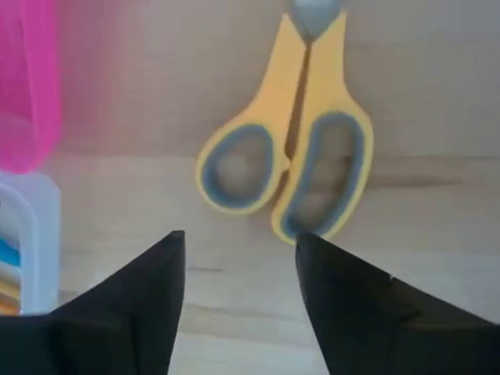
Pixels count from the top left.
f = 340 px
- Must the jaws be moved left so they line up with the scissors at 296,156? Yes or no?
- no
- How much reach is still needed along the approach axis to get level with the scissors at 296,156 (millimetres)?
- The gripper's remaining advance to be level with the scissors at 296,156 is 49 mm.
